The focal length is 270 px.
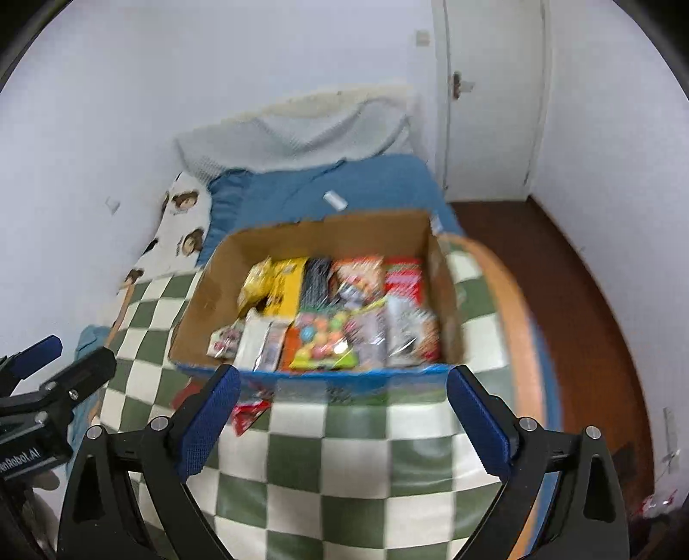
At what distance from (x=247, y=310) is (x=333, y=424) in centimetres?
22.8

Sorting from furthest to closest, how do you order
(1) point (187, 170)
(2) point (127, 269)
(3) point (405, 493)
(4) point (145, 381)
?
1. (1) point (187, 170)
2. (2) point (127, 269)
3. (4) point (145, 381)
4. (3) point (405, 493)

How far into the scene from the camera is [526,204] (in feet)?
5.855

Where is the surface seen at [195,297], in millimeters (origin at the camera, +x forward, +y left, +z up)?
(340, 212, -9)

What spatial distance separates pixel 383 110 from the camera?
4.161ft

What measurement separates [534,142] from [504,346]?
205.7cm

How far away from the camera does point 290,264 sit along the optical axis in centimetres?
44.7

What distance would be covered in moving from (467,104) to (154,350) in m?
1.949

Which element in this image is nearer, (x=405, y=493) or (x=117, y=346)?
(x=405, y=493)

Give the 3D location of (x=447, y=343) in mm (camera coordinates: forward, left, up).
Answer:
(280, -117, -59)

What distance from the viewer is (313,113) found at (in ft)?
4.211

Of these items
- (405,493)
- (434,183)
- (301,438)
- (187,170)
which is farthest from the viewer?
(187,170)

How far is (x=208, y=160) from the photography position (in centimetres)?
142.3

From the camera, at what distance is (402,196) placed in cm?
118.3

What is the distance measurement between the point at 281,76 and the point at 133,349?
5.013 feet

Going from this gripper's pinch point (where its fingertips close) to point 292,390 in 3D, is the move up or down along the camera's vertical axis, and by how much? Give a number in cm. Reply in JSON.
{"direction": "down", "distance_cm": 7.3}

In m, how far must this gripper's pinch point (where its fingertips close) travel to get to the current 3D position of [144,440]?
0.098

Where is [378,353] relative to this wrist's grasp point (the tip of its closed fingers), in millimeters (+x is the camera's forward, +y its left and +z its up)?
(173, -40, -36)

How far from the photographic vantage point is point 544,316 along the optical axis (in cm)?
117.3

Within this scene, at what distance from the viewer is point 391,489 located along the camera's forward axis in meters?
0.240

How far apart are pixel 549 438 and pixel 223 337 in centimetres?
39.2

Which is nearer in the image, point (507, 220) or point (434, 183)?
point (434, 183)

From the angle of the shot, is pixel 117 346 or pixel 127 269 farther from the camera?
pixel 127 269

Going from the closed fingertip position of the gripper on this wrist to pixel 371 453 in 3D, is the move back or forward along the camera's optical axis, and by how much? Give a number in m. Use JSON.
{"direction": "forward", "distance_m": 0.140}

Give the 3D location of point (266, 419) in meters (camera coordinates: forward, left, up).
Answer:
(0.321, 0.104, -0.173)

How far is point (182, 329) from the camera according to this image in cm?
30.6

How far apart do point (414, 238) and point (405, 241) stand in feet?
0.050
